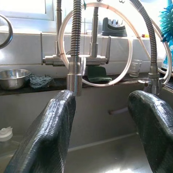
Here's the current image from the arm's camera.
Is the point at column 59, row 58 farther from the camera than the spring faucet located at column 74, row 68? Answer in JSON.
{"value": true}
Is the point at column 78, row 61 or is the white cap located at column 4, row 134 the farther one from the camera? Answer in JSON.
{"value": "white cap located at column 4, row 134"}
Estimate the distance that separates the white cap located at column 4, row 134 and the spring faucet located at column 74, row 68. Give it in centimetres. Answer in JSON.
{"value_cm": 21.4}
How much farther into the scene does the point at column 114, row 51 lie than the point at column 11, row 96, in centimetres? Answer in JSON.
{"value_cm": 12.4}
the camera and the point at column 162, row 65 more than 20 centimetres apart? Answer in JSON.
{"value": true}
